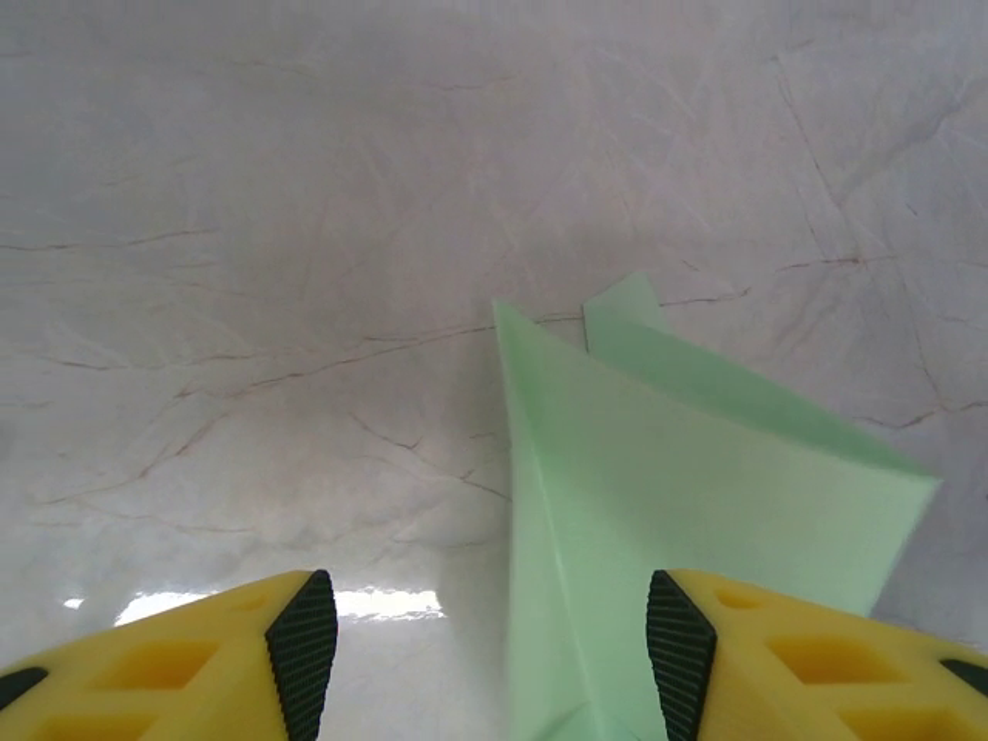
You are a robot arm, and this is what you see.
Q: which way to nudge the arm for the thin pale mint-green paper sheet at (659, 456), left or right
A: right
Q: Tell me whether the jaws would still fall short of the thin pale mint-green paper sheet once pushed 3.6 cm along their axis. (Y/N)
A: Y.
